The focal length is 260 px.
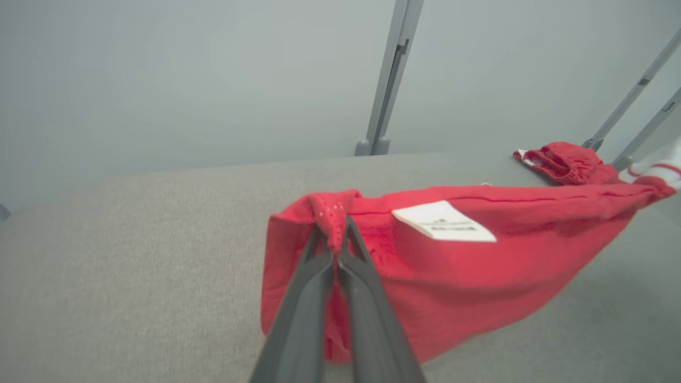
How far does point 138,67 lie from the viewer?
0.485 meters

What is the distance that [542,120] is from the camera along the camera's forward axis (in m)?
0.910

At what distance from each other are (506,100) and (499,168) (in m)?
0.469

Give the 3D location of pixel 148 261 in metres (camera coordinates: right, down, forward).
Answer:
(-0.199, 0.061, 0.265)

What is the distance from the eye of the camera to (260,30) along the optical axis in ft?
1.657

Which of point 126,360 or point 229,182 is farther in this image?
point 229,182

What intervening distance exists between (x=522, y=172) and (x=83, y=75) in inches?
33.41

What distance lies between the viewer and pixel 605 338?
0.855 ft

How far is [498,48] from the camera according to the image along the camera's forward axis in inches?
26.68

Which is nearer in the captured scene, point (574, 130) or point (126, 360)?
point (126, 360)

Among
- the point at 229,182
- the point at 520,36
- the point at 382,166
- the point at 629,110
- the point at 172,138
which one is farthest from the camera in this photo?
the point at 629,110

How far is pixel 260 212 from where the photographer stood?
33.1 cm

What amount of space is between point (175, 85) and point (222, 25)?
155 millimetres

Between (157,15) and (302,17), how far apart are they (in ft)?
0.856

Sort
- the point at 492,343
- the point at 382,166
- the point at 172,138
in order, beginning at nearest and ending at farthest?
the point at 492,343 < the point at 382,166 < the point at 172,138

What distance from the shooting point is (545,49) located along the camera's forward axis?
2.336 feet

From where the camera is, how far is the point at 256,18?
19.25 inches

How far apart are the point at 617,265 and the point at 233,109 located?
737 mm

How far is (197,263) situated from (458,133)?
2.771 feet

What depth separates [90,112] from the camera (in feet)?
1.670

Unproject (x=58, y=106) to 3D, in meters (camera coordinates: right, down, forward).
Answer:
(-0.557, -0.192, 0.483)

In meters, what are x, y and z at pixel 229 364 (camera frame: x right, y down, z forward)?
(-0.090, 0.130, 0.205)
